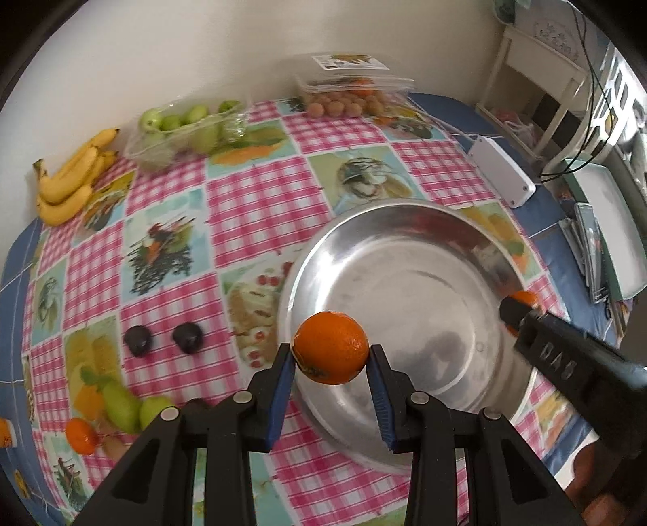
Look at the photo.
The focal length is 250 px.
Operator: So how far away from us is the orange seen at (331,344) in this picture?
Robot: 0.102 metres
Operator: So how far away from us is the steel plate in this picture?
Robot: 0.221 metres
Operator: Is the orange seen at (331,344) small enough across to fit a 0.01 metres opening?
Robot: no
